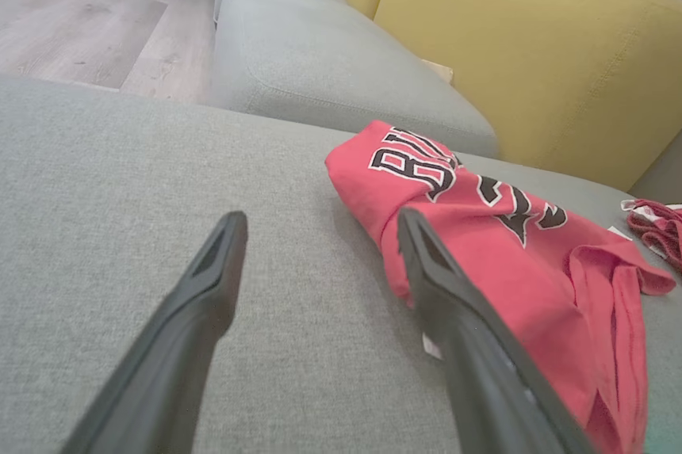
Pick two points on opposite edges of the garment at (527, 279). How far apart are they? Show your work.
Actual span ≈ 25.3 cm
Edges: (348, 140), (645, 370)
Span in pixels = √((645 − 348)² + (370 − 140)²) = 376 px
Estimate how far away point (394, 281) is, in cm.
23.0
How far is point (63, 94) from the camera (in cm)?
36.0
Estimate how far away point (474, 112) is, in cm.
83.4
